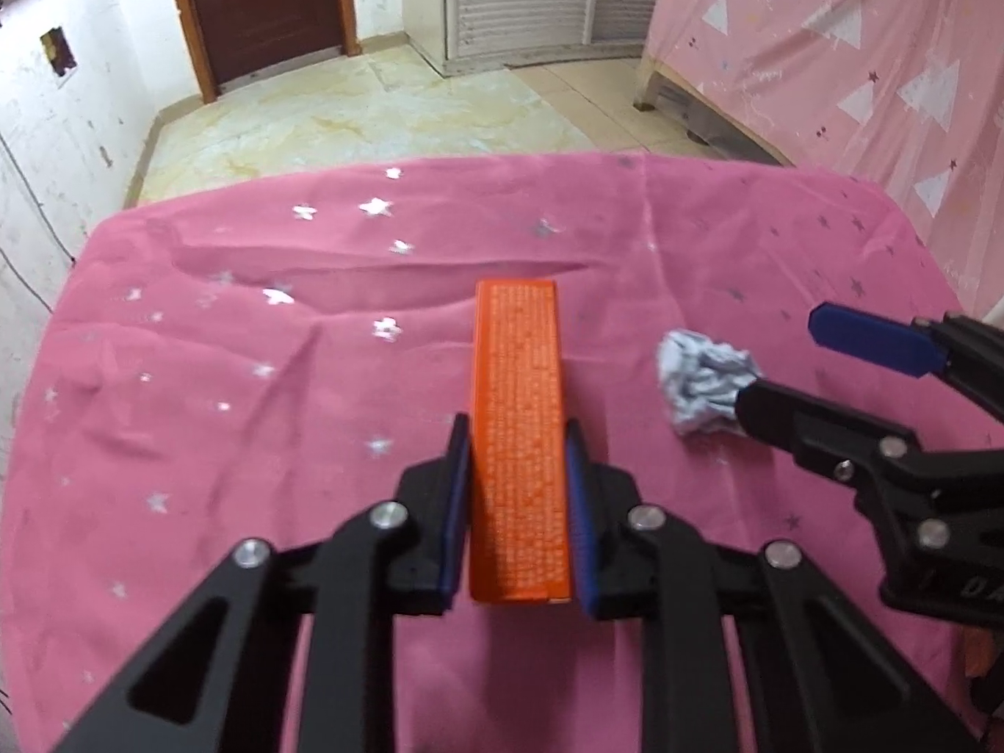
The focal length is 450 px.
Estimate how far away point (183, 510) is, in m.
0.117
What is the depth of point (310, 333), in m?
0.163
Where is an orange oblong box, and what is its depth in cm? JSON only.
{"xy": [519, 549], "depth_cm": 9.2}
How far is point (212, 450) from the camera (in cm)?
13.2
